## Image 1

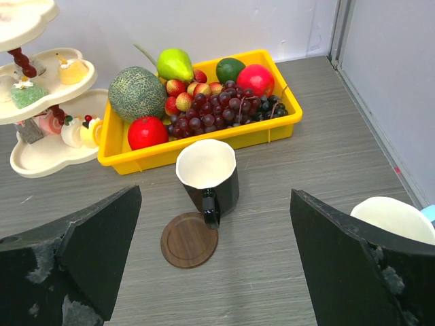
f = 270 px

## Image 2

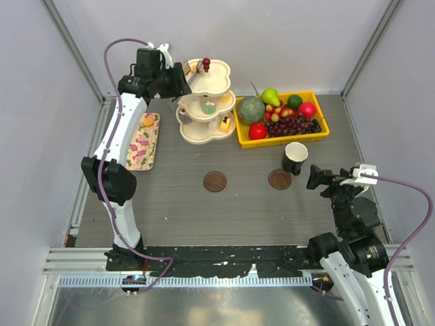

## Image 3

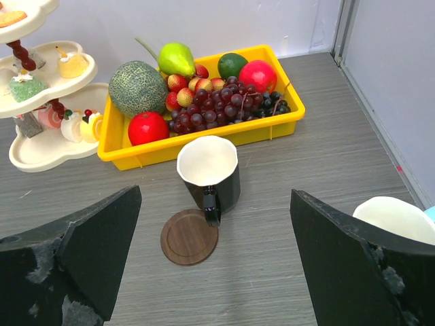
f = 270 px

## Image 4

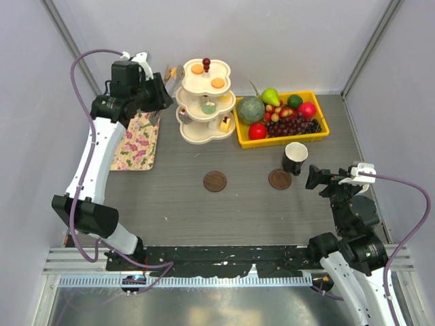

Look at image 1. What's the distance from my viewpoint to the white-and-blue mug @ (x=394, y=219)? 28.7 cm.
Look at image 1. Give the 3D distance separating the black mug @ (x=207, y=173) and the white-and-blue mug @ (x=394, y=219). 23.2 cm.
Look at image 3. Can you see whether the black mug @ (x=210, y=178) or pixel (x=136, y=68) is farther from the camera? Pixel (x=136, y=68).
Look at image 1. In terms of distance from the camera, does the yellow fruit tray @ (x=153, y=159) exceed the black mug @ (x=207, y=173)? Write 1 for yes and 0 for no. 1
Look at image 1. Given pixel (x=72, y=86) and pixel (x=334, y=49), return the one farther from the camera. Pixel (x=334, y=49).
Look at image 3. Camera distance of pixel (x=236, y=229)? 40.7 cm.
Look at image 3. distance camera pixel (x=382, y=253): 6.6 cm.
